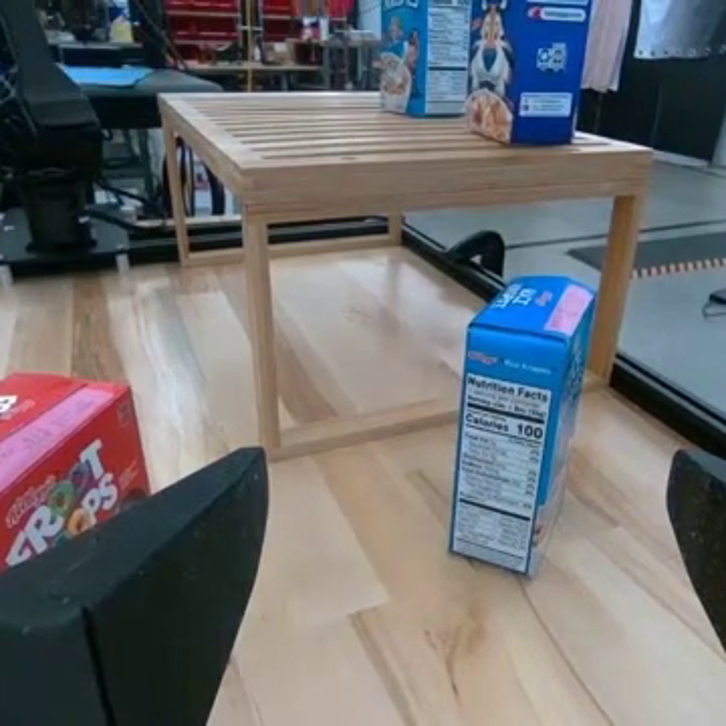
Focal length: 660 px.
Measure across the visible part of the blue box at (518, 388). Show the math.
Actual size ≈ 13.7 cm
Edge pixels: (487, 562), (539, 275)
Size in the image = √((539 − 487)² + (562 − 275)²) = 292 px
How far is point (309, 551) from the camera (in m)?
0.31
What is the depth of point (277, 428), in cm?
37.4
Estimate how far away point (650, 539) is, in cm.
33.0
